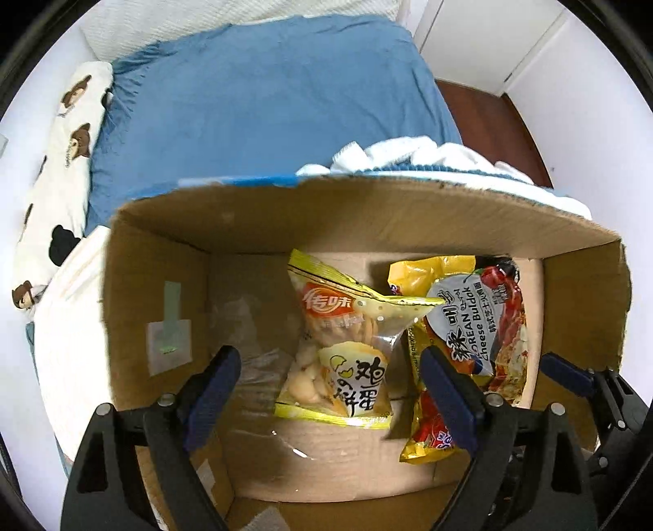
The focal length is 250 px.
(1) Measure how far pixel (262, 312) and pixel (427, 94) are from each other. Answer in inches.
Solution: Around 27.5 inches.
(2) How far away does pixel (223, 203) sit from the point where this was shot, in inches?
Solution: Close to 3.8 inches.
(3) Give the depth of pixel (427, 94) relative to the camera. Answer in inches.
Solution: Looks like 20.4 inches.
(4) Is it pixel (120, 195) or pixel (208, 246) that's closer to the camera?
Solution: pixel (208, 246)
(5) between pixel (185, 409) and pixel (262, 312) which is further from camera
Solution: Pixel (262, 312) lies farther out.
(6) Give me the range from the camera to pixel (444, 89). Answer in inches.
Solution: Somewhere near 43.8 inches.
